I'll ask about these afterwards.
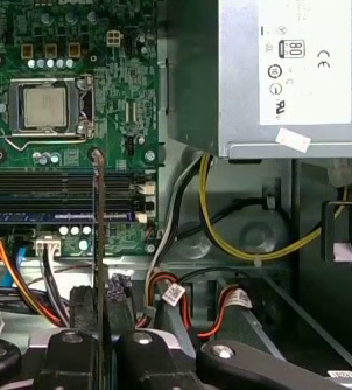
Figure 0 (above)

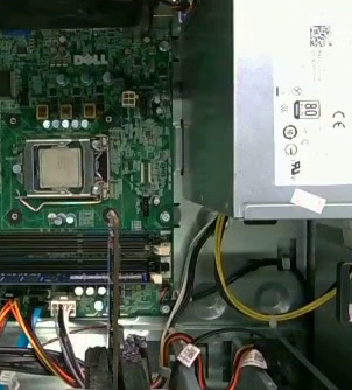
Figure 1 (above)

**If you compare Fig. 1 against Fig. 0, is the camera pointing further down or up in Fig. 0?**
down

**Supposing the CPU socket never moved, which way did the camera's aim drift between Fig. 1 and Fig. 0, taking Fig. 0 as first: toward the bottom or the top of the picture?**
the top

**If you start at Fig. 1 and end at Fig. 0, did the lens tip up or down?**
down

